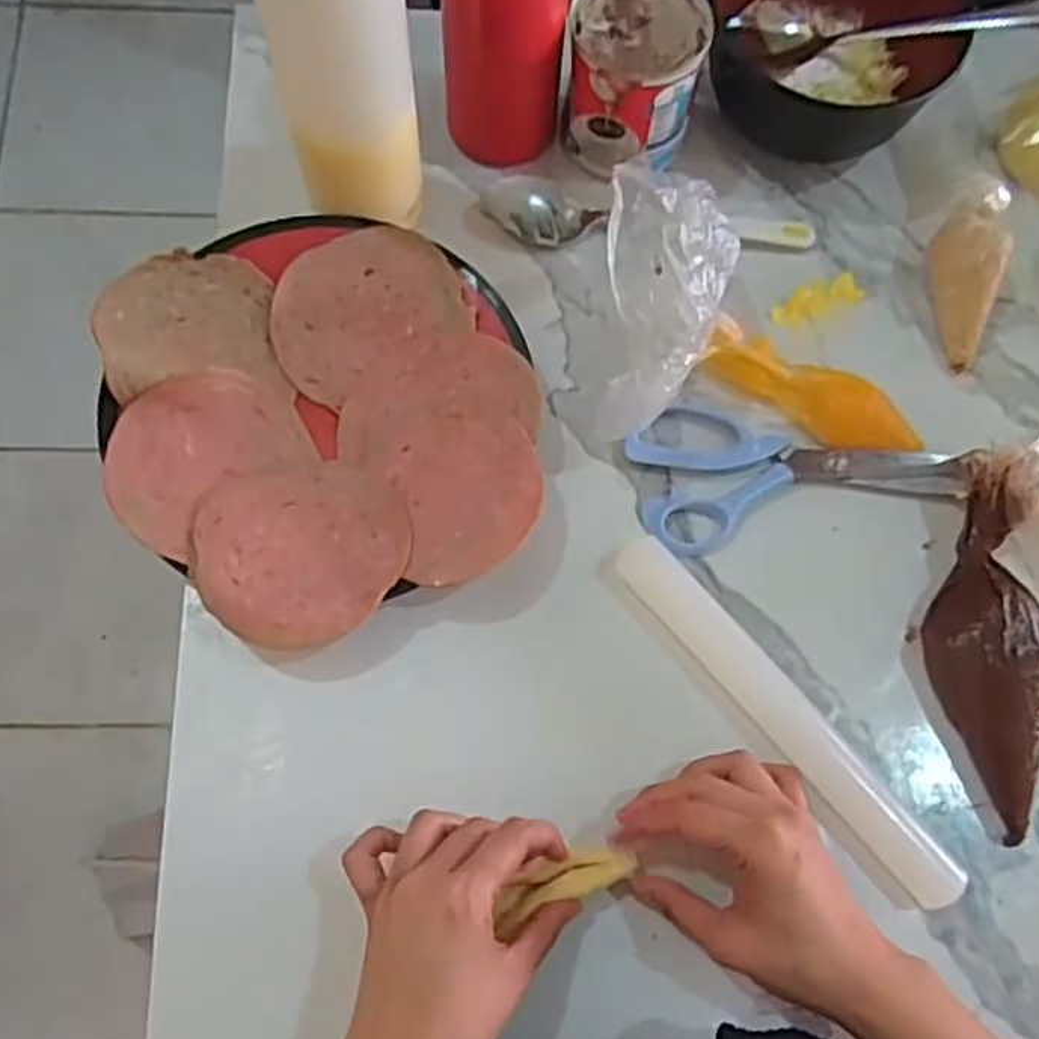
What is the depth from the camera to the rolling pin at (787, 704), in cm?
46.5
